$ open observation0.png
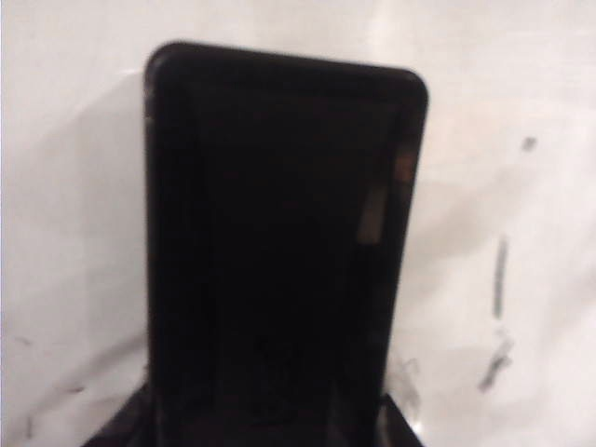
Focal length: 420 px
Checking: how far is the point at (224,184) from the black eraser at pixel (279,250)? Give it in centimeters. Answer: 1.8 cm
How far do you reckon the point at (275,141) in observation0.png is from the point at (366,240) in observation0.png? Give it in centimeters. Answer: 2.9 cm
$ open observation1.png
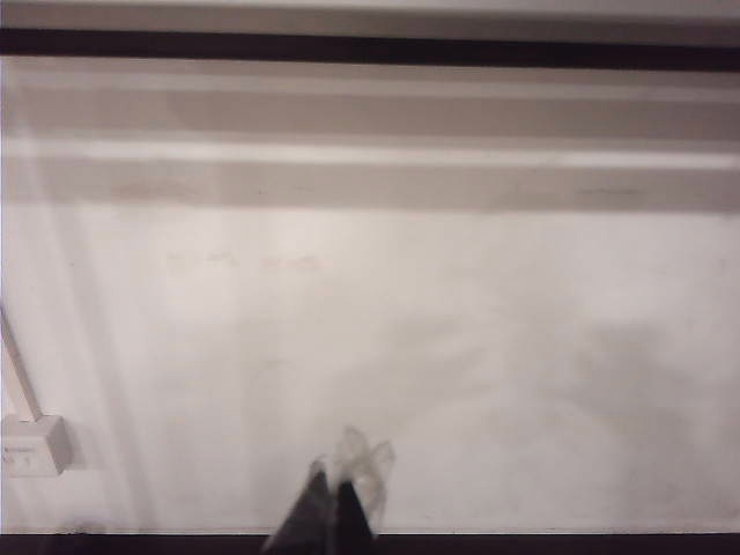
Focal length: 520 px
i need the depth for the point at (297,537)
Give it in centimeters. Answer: 8.0 cm
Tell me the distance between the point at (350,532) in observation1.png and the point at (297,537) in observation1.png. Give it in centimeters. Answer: 0.8 cm
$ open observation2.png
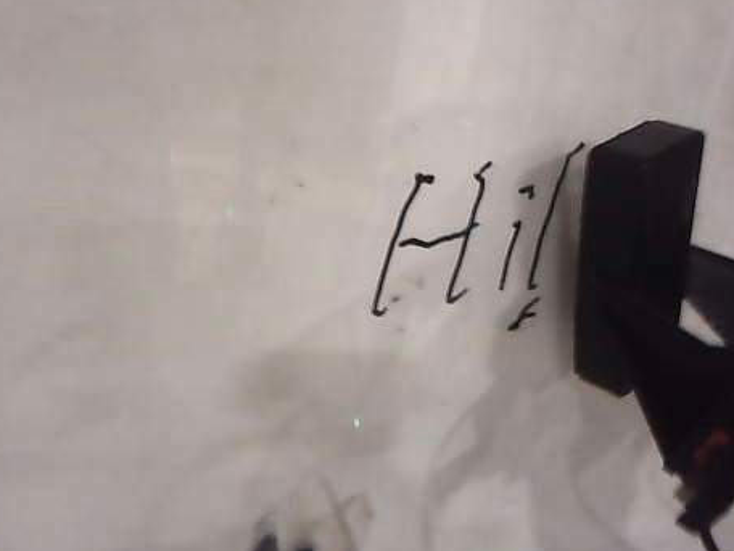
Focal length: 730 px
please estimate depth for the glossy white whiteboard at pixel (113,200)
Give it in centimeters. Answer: 26.6 cm
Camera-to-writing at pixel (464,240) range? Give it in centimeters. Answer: 34.9 cm
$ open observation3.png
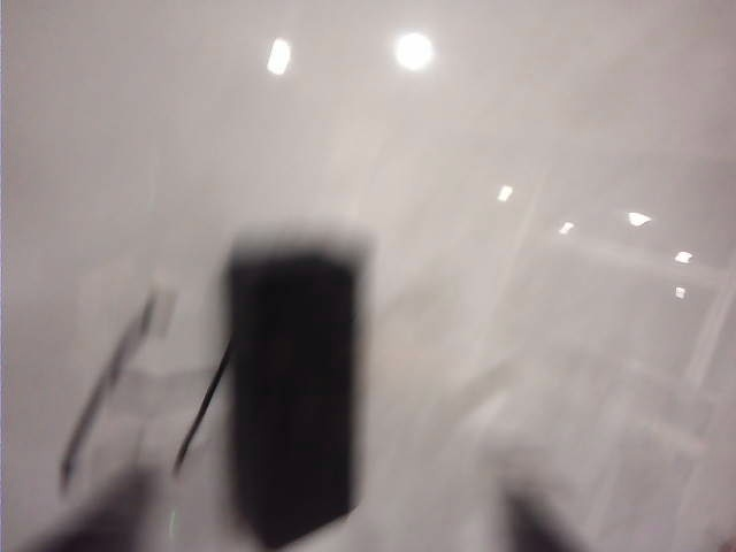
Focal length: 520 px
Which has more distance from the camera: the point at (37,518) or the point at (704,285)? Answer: The point at (704,285)
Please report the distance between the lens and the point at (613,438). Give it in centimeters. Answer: 36.3 cm
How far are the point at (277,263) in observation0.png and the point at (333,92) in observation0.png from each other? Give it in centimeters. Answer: 3.7 cm
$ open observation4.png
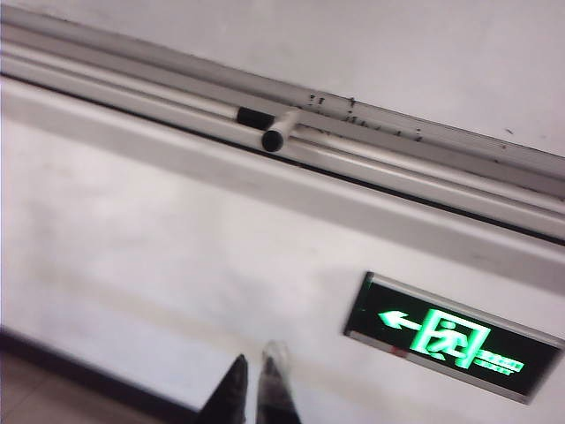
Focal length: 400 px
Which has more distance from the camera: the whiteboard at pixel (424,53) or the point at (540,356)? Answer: The point at (540,356)
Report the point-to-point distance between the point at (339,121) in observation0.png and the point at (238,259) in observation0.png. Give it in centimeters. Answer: 3.5 cm
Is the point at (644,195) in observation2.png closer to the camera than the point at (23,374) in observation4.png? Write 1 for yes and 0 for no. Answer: 1
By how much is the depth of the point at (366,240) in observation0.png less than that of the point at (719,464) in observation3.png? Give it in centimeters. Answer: 27.7 cm
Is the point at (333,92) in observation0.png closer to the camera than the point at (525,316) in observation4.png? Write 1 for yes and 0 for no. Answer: 1
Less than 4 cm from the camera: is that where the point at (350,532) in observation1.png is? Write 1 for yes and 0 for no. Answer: 0
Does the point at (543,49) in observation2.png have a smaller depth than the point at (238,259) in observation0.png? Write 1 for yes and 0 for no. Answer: 0
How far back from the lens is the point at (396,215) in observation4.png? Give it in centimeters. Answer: 71.9 cm
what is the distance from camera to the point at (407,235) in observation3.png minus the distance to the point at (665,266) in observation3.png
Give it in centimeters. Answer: -9.0 cm
